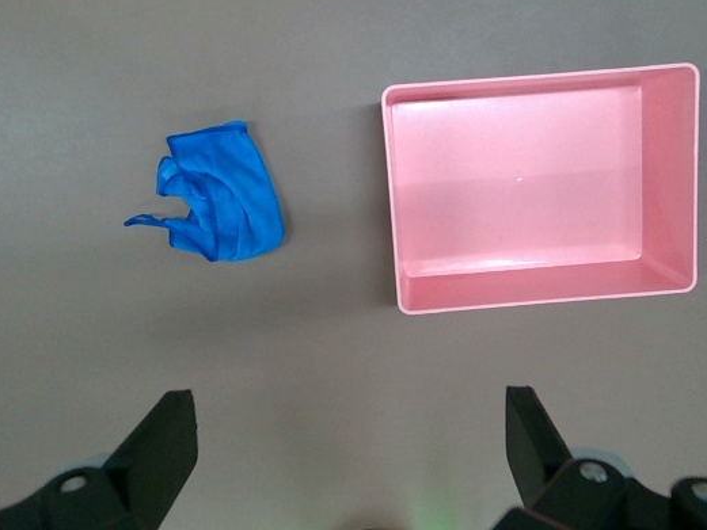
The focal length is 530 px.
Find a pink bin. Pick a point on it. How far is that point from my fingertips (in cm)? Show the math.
Where the fingertips would meet: pixel (351, 397), depth ≈ 16.4 cm
Pink bin: pixel (540, 187), depth ≈ 64.5 cm
Forward = object depth - fingertip depth = 64.5 - 16.4 = 48.1 cm
Right of the fingertips ≈ 20.1 cm
Down from the fingertips ≈ -8.3 cm
Distance = √(forward² + right² + down²) = √(48.1² + 20.1² + (-8.3)²) = 52.8 cm
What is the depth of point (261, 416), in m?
0.694
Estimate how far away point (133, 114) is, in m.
0.634
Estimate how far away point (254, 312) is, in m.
0.673
